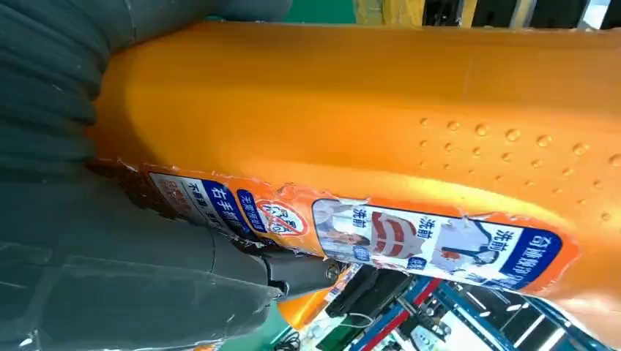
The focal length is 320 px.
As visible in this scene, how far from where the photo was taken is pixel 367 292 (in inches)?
37.34

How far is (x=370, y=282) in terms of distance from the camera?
91.4 centimetres

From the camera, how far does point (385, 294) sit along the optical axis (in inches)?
37.52

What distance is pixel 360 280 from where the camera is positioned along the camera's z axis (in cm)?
90.6

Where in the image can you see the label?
(410, 241)
